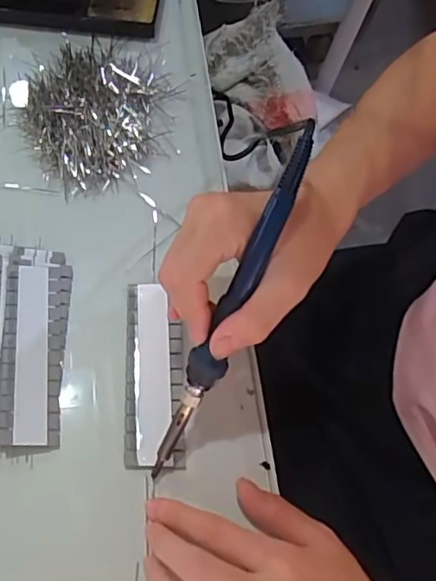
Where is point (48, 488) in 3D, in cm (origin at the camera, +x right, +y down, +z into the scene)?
(-10.8, 12.3, 35.0)

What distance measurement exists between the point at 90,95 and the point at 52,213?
0.117 metres

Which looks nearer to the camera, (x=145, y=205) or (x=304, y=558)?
(x=304, y=558)

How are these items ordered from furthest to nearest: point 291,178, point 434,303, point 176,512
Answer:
point 434,303 → point 176,512 → point 291,178

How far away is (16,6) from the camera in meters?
0.499

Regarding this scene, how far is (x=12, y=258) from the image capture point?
1.300 feet

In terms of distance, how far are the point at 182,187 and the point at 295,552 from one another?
269 millimetres

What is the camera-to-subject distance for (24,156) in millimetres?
450

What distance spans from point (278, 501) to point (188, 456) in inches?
2.33

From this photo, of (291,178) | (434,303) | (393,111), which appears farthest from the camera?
(434,303)

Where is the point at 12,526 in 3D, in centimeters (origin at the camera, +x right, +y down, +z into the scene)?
(-12.7, 14.4, 33.9)

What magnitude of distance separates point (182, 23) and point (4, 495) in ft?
1.476

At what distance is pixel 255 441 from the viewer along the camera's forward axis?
15.20 inches

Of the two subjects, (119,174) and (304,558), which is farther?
(119,174)

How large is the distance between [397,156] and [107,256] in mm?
219

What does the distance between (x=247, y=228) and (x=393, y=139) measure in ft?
0.547

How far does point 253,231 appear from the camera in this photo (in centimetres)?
31.3

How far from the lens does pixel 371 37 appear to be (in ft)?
5.273

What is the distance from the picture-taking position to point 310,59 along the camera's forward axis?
170.3cm

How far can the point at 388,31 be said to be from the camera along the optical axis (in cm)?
161.8

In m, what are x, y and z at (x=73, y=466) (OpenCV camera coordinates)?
(-0.094, 0.111, 0.357)

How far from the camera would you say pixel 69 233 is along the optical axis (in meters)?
0.425

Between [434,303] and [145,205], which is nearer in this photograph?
[145,205]
